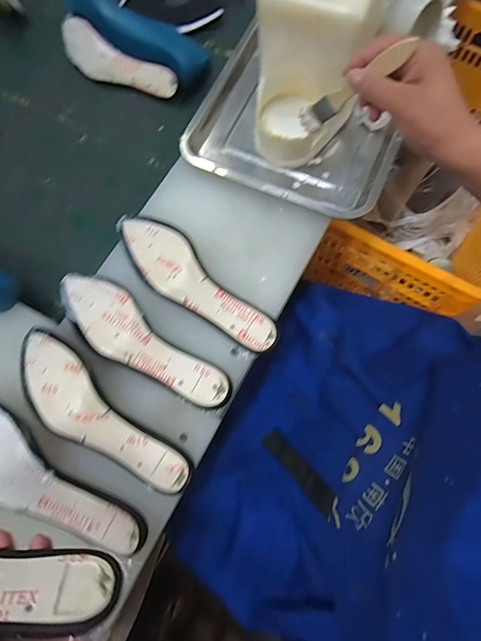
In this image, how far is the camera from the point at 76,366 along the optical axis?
1.435 feet

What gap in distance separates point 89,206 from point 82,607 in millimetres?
515

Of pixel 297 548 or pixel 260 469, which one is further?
pixel 260 469

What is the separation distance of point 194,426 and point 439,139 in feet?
1.307

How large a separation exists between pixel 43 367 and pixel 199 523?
0.275 metres

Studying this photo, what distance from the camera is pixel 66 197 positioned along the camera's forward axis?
61.0 cm

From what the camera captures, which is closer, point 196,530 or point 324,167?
point 196,530

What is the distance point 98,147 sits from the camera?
64.4 cm

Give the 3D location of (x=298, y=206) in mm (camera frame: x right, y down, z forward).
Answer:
(80, -157, 517)

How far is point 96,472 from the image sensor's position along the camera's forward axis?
0.432m

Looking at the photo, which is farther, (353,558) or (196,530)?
(196,530)

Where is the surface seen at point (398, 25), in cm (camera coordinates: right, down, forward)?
(22.9, -42.8, 53.0)

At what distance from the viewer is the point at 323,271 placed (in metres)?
0.861

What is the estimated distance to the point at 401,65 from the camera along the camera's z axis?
12.81 inches

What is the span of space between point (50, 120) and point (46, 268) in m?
0.294

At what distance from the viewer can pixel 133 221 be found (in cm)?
53.1

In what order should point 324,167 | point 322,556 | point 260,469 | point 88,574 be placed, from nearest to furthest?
point 88,574, point 322,556, point 260,469, point 324,167

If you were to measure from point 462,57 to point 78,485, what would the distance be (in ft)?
3.796

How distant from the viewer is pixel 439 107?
1.059 feet

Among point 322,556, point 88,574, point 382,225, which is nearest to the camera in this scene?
point 88,574

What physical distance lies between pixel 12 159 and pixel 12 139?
1.73 inches

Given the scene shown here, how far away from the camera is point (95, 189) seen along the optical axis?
2.001ft

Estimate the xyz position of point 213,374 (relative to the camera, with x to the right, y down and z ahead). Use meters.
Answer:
(-0.032, 0.065, 0.461)
